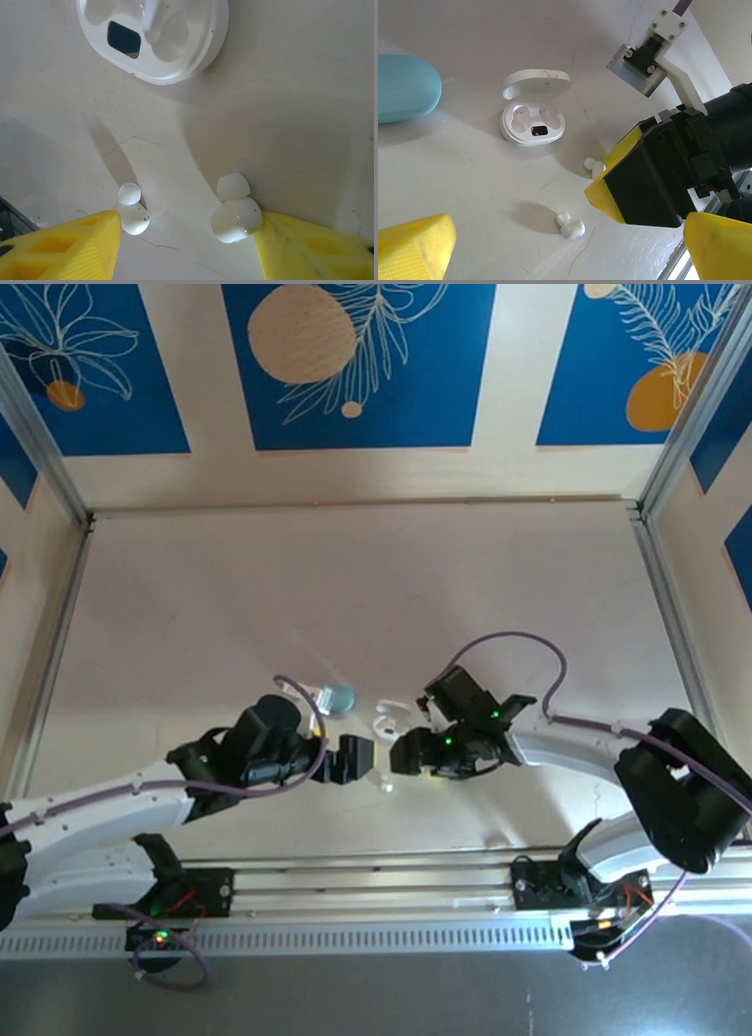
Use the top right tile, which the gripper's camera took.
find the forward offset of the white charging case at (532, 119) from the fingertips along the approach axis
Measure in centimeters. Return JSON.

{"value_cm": 11.6}

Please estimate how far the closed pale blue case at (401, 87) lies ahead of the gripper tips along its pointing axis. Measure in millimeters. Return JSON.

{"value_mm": 76}

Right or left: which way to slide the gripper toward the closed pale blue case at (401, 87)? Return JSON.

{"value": "left"}

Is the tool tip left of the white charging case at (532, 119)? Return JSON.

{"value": false}

